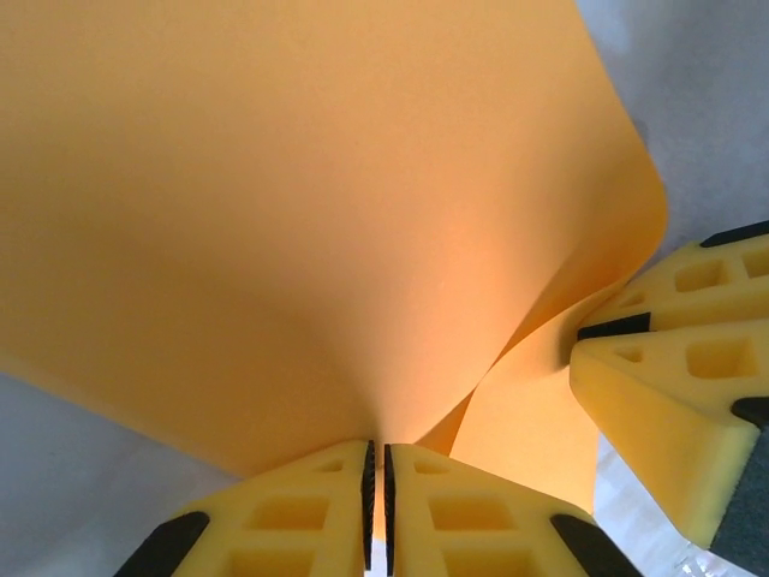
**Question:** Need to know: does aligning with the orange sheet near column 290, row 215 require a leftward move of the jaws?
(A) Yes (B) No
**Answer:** A

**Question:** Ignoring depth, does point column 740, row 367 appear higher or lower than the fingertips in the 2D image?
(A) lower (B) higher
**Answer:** B

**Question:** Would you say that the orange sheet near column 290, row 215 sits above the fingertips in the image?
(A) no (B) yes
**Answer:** B

